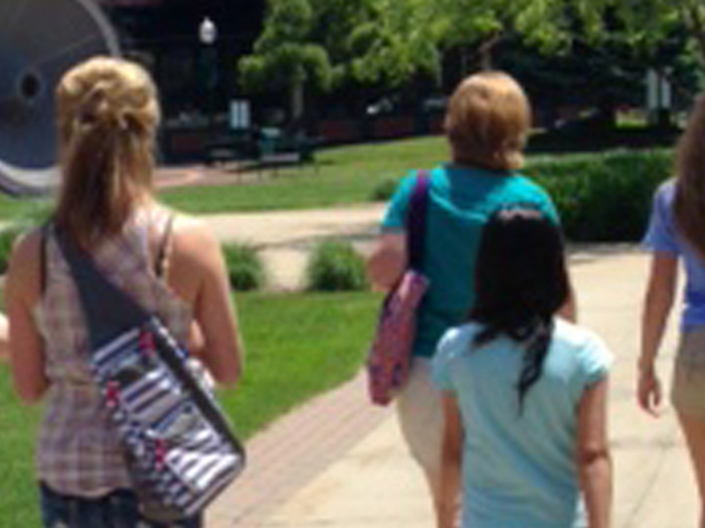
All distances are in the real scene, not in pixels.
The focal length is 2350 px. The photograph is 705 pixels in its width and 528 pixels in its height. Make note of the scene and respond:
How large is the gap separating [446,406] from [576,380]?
1.12 ft

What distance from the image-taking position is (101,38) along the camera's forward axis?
1893 centimetres

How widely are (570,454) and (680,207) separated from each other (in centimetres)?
165

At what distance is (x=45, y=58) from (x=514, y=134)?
519 inches

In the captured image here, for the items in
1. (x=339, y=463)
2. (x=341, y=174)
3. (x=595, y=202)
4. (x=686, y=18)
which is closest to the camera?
(x=339, y=463)

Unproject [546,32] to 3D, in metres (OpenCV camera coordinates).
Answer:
(2.33, -2.77, 28.23)

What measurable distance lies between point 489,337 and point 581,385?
23cm

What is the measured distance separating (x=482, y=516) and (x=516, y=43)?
1877 inches

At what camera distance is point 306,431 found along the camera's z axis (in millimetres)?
12839

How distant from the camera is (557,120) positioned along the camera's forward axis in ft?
202

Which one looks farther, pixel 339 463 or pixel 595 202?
pixel 595 202

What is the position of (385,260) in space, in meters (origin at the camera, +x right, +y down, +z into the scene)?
(0.09, -0.01, 6.14)

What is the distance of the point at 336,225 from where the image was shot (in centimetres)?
2991

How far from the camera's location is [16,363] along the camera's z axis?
5134mm

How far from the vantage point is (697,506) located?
9861 millimetres

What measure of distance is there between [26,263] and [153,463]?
0.55 metres

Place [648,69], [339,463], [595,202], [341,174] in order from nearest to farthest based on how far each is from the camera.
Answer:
[339,463] < [595,202] < [341,174] < [648,69]

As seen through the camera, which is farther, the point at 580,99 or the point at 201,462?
the point at 580,99

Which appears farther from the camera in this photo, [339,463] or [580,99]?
[580,99]

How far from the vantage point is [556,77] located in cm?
5488

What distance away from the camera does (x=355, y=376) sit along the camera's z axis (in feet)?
49.8

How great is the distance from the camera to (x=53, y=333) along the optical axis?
5050 mm

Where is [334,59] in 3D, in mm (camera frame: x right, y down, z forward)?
(-416, -4864, 56092)
